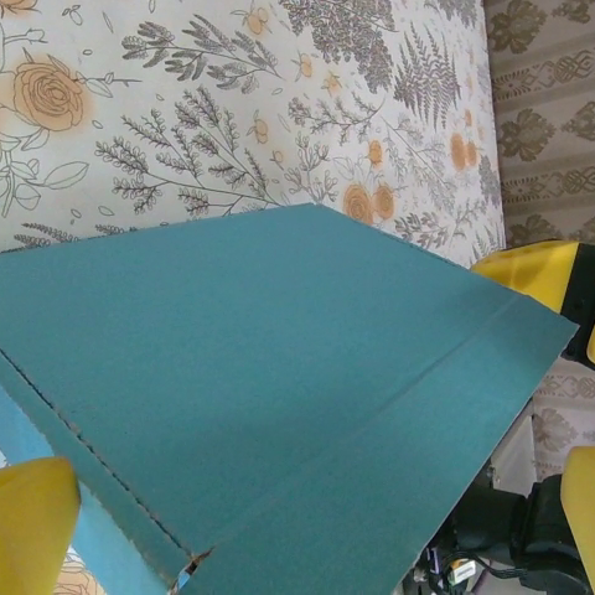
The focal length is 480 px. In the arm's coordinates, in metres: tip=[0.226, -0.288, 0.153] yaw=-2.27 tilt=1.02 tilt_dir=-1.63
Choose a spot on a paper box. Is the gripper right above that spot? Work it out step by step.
Paper box: at (274, 393)
Going straight down, the gripper lands at: (283, 468)
Error right in the picture ~ 0.015 m
Error up in the picture ~ 0.012 m
Picture right, in the arm's axes = (cos(yaw), sin(yaw)) = (cos(-2.27), sin(-2.27)) = (-0.644, -0.765)
Picture up, in the arm's axes = (-sin(yaw), cos(yaw)) = (0.765, -0.644)
Move = error right * picture right + error up * picture up = 0.015 * (-0.644, -0.765) + 0.012 * (0.765, -0.644) = (0.000, -0.019) m
Target = tip + move = (0.226, -0.288) + (0.000, -0.019) = (0.226, -0.307) m
Length of the move = sqrt(0.000**2 + (-0.019)**2) = 0.019 m
Lined up (within 0.02 m)? 0.019 < 0.02, so yes
